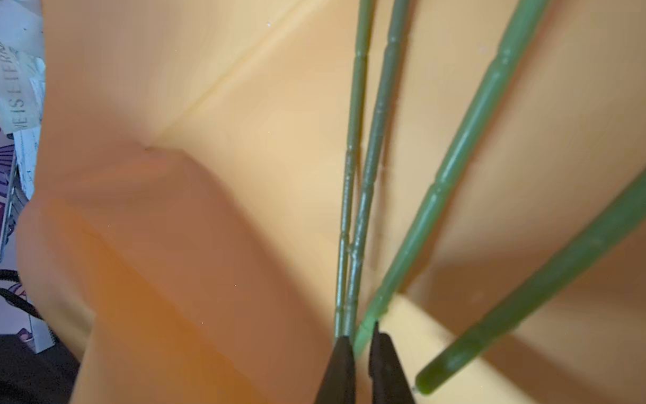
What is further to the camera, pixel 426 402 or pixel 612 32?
pixel 426 402

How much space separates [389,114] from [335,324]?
0.072 m

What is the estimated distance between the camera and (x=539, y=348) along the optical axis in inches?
3.38

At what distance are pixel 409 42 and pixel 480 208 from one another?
1.72 inches

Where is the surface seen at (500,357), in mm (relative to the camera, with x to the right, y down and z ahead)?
(46, 37, 94)

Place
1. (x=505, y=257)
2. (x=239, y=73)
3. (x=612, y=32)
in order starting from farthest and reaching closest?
(x=239, y=73)
(x=505, y=257)
(x=612, y=32)

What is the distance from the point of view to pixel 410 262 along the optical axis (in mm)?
105

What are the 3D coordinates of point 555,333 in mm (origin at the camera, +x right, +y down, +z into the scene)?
(54, 29, 82)

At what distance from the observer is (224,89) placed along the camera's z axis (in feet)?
0.448

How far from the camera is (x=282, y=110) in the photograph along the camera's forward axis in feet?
0.400

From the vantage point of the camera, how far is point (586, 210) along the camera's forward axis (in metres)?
0.071

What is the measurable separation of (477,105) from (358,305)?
0.243ft

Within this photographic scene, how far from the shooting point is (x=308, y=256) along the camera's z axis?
0.135 metres

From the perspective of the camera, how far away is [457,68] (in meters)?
0.081

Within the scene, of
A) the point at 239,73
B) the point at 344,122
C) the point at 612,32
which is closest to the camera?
the point at 612,32

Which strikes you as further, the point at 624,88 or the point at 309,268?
the point at 309,268

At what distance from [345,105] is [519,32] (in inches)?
2.05

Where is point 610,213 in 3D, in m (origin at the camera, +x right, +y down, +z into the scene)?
(0.058, 0.002, 0.067)

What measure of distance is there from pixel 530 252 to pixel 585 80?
0.038 meters

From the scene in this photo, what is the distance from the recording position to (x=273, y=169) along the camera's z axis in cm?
13.3

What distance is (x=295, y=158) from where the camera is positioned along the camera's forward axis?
0.409ft

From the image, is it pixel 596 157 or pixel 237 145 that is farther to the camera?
pixel 237 145

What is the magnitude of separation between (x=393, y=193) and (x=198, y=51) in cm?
9.4
